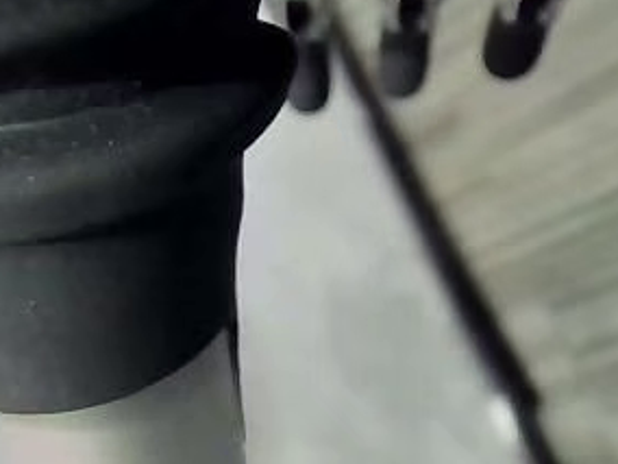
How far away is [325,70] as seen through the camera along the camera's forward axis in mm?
159

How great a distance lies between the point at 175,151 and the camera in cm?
5.9

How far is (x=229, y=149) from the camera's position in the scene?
64 millimetres

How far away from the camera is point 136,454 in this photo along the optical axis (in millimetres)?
84

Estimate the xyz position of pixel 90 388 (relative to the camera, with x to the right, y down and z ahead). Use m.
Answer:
(-0.024, 0.017, 0.076)

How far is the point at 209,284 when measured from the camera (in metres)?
0.077

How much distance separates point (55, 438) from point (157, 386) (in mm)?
13

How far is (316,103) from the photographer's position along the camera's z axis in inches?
6.40

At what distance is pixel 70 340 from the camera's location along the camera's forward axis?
7.2 cm

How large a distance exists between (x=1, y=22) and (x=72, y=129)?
0.038ft

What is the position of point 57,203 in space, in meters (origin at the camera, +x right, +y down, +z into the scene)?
(-0.021, -0.003, 0.058)

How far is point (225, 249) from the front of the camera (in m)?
0.078

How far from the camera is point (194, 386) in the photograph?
0.084m

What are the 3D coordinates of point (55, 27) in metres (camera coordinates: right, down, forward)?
(-0.019, -0.015, 0.049)

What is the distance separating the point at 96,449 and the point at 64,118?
0.043 m
